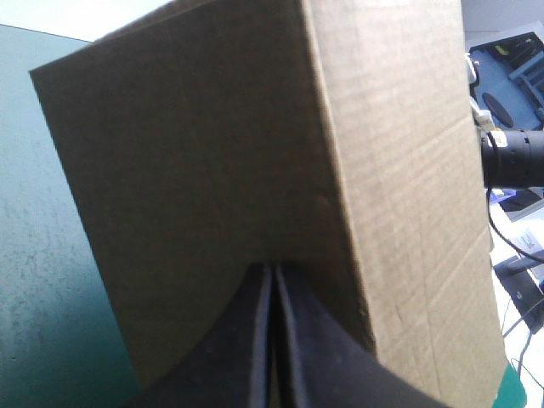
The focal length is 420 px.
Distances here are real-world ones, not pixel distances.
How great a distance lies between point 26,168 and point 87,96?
0.374 meters

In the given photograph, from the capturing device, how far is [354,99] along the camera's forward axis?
0.369 ft

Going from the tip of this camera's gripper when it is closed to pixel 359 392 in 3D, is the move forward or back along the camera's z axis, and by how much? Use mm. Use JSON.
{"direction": "back", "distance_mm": 59}

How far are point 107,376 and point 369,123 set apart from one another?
37.8cm

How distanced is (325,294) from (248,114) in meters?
0.053

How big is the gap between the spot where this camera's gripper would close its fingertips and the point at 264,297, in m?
0.026

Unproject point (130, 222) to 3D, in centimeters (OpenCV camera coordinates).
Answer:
(-4.8, 1.4, 14.6)

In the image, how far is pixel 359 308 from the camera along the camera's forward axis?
11.4cm

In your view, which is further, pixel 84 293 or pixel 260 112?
pixel 84 293

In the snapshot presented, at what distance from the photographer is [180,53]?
114 mm

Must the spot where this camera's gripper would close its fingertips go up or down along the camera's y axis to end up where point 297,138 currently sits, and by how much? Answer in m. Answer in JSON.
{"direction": "up", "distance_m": 0.043}

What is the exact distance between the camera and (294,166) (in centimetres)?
10.9

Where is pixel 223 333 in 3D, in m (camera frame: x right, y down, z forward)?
(-0.009, 0.029, 0.081)

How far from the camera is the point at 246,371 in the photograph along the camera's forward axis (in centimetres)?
6.8

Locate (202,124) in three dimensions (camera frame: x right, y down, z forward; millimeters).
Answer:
(-18, -16, 118)

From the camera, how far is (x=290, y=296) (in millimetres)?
95

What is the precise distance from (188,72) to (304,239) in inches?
2.17

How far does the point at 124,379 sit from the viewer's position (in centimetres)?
39.8

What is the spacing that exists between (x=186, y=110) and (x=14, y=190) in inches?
15.45

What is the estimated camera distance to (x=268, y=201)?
116 mm

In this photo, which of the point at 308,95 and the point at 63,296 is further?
the point at 63,296

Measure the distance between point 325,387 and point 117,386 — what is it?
0.394m

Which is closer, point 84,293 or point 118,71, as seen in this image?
point 118,71

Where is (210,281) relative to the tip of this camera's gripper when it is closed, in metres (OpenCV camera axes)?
(-0.021, 0.001, 0.017)

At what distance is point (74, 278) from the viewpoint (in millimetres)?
420
